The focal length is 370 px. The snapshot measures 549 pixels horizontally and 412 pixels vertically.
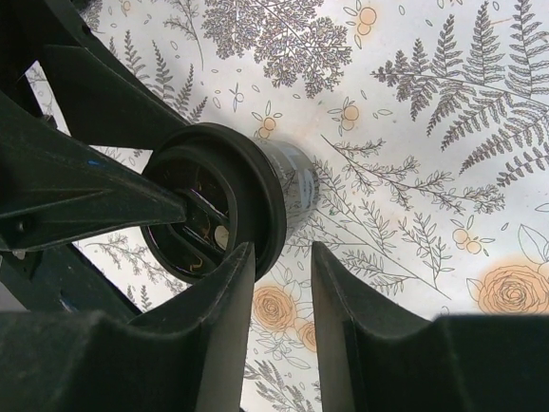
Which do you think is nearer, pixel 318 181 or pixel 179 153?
pixel 179 153

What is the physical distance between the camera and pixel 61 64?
18.8 cm

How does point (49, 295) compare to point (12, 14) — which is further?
point (49, 295)

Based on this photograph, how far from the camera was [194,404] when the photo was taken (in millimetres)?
63

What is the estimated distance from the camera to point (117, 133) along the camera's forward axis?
8.55 inches

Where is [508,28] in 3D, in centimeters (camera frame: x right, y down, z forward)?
(12.9, -9.8, 19.9)

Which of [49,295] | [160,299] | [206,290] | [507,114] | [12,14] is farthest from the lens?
[49,295]

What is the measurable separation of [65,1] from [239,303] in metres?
0.175

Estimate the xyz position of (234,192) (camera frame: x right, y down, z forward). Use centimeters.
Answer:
(-1.8, -0.6, 16.5)

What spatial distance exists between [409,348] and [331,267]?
0.074 metres

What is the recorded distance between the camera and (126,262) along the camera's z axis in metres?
0.369

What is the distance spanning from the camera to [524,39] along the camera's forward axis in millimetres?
197

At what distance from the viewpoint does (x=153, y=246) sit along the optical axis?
20.5 cm

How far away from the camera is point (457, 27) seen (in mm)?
210

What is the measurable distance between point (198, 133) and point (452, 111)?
0.150 metres

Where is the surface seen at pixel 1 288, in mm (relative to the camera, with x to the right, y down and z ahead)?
(-351, 106, 485)

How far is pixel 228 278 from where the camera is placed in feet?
0.339

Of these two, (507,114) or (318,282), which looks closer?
(318,282)

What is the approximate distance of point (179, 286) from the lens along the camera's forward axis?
1.132ft

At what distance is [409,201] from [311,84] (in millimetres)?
103

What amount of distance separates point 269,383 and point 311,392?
3.8cm

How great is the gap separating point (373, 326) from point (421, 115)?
7.48 inches

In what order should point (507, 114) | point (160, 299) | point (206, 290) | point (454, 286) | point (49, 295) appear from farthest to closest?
point (49, 295) > point (160, 299) > point (454, 286) > point (507, 114) > point (206, 290)
